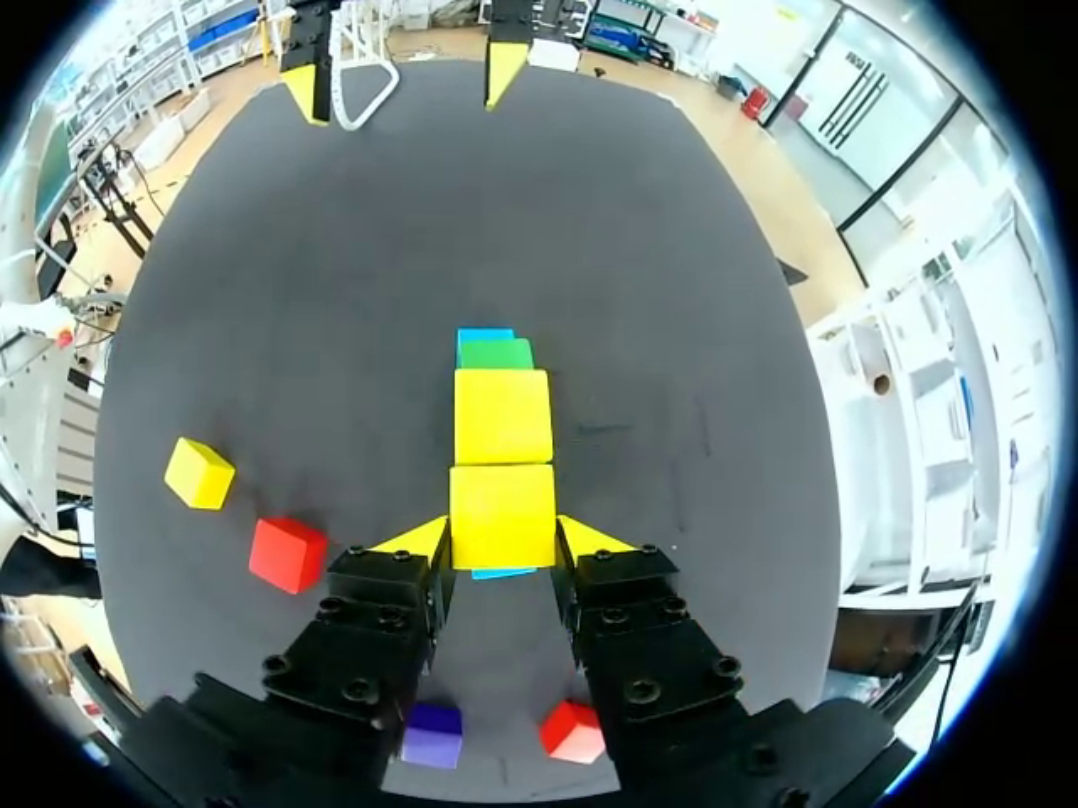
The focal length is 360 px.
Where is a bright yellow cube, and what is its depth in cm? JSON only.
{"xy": [502, 404], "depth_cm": 11.0}
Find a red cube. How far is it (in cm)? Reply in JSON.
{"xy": [290, 547], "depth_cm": 13.2}
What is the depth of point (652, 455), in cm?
20.2
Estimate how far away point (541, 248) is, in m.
0.239
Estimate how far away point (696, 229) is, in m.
0.281
